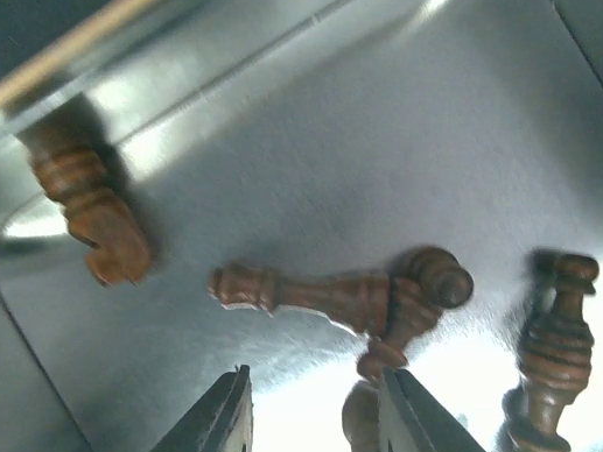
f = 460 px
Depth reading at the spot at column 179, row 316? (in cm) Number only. 13.6
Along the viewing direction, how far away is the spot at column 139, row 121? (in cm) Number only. 13.0
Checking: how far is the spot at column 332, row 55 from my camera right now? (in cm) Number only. 13.1
